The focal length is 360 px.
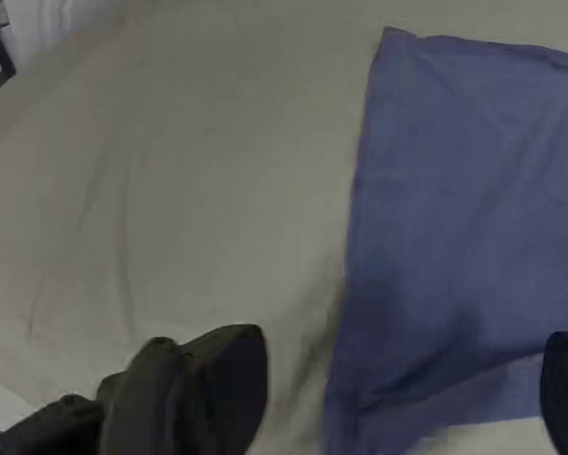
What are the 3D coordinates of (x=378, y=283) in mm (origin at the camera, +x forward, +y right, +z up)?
(234, 61, -38)

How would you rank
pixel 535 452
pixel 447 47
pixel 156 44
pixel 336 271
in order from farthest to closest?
pixel 156 44 > pixel 447 47 > pixel 336 271 > pixel 535 452

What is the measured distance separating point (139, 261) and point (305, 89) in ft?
0.82

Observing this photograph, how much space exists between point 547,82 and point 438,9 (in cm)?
31.0

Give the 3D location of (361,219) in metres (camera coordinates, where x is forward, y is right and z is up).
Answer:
(0.265, 0.058, 0.006)

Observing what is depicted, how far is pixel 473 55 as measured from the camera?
0.40 meters

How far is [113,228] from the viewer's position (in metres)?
0.30

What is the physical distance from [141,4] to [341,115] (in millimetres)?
736

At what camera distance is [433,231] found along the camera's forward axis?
0.817 feet

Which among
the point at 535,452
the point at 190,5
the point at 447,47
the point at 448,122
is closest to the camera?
the point at 535,452

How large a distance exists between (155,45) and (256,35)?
0.18 meters

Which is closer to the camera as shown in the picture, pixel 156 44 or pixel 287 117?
pixel 287 117

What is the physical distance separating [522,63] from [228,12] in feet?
1.74

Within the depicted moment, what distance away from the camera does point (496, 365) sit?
187mm

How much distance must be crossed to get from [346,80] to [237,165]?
0.17 metres

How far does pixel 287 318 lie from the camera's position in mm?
230

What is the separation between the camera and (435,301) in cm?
21.9

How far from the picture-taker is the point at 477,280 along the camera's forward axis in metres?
0.22

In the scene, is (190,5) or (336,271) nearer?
(336,271)

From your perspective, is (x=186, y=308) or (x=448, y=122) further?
(x=448, y=122)

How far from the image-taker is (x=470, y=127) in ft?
1.02

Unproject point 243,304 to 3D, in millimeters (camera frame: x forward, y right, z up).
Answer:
(241, -29, -51)

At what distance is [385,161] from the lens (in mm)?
296
